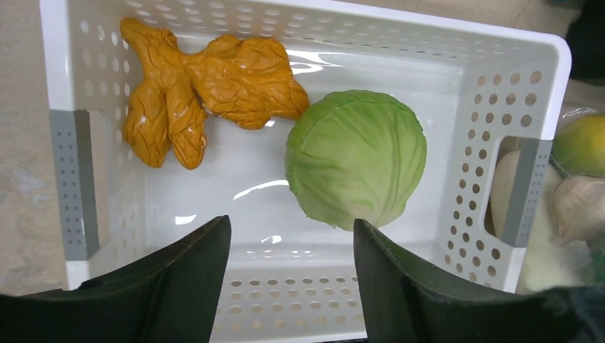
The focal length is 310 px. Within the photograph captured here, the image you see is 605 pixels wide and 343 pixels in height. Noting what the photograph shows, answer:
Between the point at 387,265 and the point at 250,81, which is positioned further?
the point at 250,81

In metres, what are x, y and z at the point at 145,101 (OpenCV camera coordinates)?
(-0.104, -0.046, 0.197)

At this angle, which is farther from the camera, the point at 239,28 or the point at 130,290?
the point at 239,28

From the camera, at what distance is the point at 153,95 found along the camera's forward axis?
0.651ft

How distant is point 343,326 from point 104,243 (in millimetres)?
165

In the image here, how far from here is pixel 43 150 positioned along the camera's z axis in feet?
0.735

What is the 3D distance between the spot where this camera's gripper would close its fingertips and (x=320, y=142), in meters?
0.061

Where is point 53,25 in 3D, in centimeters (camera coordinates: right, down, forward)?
(-11.5, -6.7, 13.8)

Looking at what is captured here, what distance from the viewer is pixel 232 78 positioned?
0.213 meters

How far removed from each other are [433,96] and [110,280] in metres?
0.272

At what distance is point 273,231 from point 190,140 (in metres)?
0.108

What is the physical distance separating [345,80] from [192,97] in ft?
0.396

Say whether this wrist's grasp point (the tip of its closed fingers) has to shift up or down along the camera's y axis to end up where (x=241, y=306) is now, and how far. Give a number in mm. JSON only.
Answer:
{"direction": "down", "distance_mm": 75}

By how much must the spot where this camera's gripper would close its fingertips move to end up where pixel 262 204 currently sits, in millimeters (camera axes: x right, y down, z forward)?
(-31, 3, 116)

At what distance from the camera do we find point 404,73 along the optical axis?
26.2 cm

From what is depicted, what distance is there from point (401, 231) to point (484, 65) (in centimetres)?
16.1

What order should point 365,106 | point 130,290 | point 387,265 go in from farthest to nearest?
point 365,106
point 387,265
point 130,290

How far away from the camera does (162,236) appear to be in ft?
0.829

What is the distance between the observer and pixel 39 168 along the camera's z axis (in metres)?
0.226

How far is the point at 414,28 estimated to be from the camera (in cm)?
18.2

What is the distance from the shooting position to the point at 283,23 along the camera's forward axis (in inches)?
7.39

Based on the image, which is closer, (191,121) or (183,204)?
(191,121)

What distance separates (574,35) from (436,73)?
5.23 inches

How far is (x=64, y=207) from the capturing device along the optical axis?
0.158 metres

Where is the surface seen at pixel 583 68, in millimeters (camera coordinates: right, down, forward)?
(245, -92, 269)

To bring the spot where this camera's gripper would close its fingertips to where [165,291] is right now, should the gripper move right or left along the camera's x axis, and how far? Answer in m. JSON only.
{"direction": "left", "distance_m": 0.029}

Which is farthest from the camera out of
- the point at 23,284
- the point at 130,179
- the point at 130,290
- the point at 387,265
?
the point at 23,284
